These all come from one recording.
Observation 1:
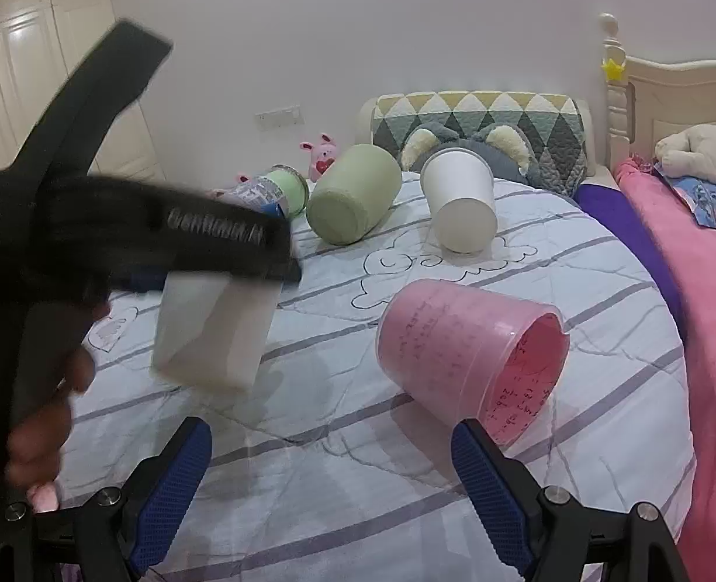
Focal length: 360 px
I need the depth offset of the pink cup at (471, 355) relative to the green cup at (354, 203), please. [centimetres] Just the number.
-19.2
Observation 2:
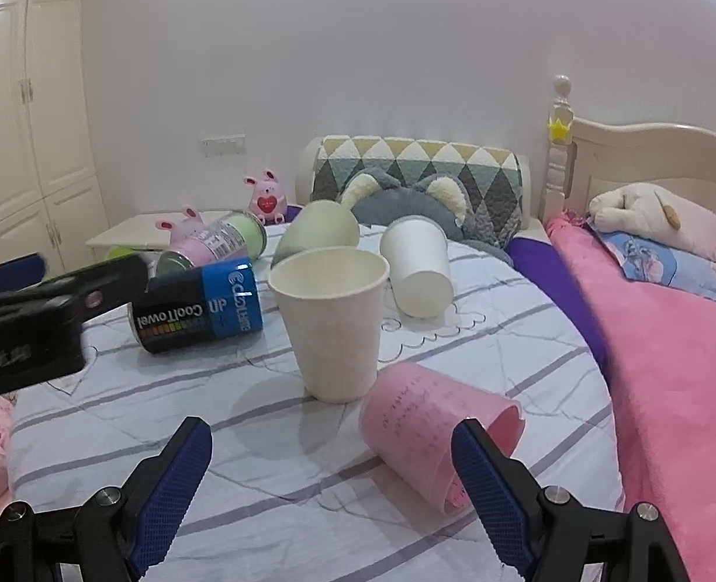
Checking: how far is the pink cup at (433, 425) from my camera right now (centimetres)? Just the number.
15.2
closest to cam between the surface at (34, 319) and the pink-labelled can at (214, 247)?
surface at (34, 319)
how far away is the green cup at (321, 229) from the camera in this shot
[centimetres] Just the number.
35.9
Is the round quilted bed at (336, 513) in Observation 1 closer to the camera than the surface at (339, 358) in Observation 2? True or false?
true
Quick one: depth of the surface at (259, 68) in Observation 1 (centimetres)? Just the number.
127.7
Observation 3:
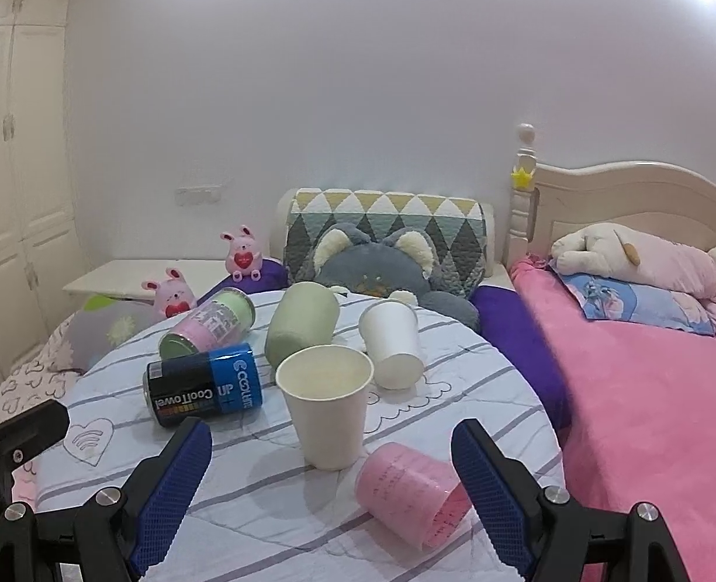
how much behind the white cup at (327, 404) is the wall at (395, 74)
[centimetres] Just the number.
87.3
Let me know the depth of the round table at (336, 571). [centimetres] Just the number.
18.3
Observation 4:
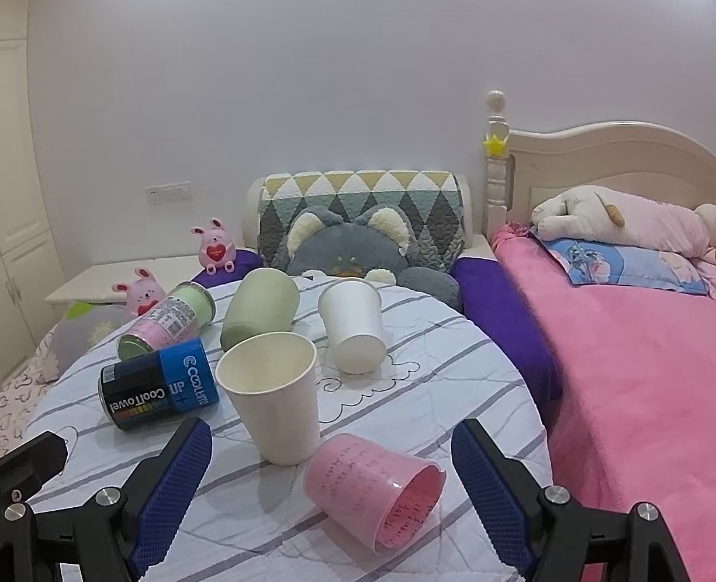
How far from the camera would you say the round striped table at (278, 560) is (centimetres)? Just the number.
17.7
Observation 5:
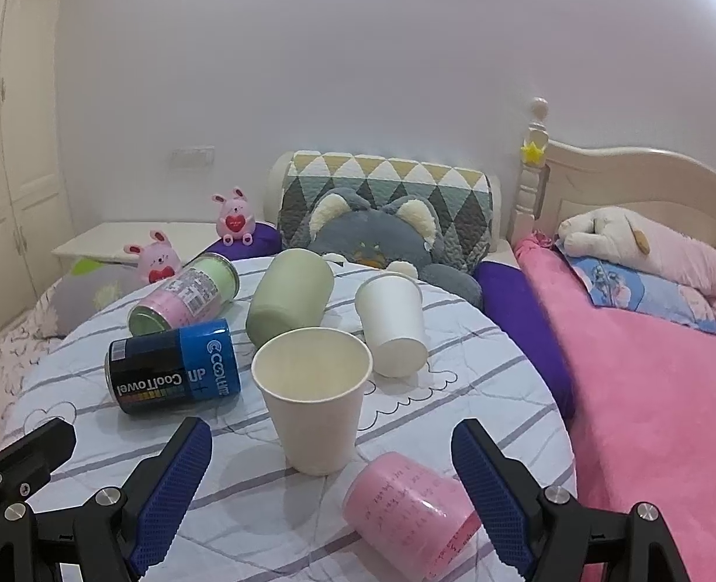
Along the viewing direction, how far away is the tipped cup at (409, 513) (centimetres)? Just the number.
15.7
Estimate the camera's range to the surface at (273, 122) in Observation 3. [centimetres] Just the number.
124.8
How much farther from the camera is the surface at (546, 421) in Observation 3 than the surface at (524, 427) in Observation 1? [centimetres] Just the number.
18.4
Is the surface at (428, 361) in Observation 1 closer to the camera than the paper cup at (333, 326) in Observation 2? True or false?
true
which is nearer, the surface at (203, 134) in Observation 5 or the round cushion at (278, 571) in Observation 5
round cushion at (278, 571) in Observation 5
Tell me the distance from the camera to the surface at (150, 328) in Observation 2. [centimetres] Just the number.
25.2
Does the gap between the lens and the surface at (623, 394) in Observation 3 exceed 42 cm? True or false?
true
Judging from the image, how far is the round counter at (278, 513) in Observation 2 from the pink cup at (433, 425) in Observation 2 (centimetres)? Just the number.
9.3
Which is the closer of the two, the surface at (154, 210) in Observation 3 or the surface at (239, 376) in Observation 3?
surface at (239, 376) in Observation 3
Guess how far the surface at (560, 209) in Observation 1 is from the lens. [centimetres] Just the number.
33.6
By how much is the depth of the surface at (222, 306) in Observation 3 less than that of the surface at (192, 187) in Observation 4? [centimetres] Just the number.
92.3
